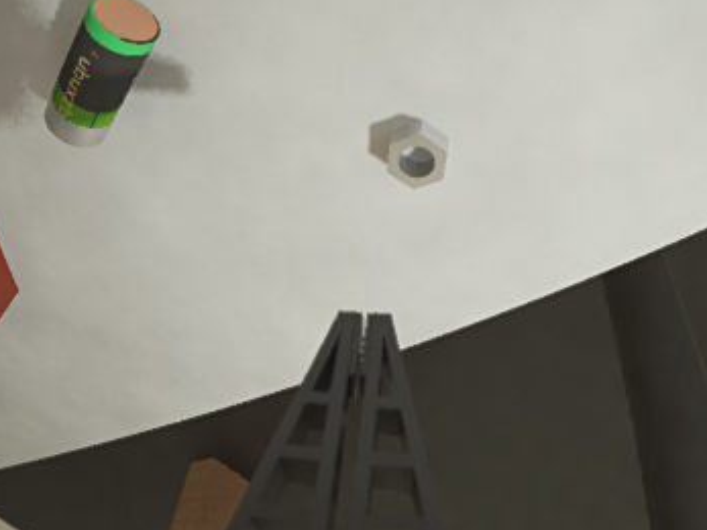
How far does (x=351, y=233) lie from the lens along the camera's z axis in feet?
0.765

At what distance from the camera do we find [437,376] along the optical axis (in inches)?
66.82

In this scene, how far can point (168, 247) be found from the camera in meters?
0.255

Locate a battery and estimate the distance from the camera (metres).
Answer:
(100, 68), 0.171 metres

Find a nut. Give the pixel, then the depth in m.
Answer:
(412, 168), 0.204 m

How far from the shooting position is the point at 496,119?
0.626 feet

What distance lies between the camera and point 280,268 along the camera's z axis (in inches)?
9.92

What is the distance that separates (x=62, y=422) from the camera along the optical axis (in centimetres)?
39.5

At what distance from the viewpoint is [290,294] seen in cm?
26.2

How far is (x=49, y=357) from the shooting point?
0.337 metres
